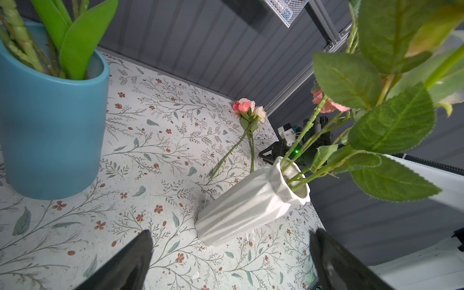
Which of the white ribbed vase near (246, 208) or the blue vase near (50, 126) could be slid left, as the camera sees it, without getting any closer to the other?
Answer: the blue vase
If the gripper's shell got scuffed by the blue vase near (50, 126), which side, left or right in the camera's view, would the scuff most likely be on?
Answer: left
